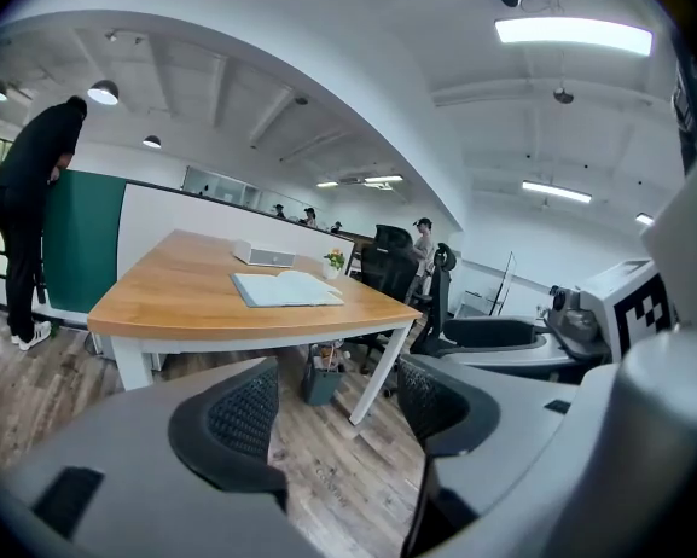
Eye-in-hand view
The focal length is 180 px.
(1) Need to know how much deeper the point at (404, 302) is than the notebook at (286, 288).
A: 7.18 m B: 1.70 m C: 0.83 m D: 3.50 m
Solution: C: 0.83 m
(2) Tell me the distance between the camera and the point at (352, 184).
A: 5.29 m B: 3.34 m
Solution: A: 5.29 m
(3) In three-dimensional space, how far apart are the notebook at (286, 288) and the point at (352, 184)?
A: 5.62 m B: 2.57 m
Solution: A: 5.62 m
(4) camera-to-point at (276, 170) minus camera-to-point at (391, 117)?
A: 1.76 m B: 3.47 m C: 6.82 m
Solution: B: 3.47 m
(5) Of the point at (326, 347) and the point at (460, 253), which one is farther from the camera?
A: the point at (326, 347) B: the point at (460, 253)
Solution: B: the point at (460, 253)
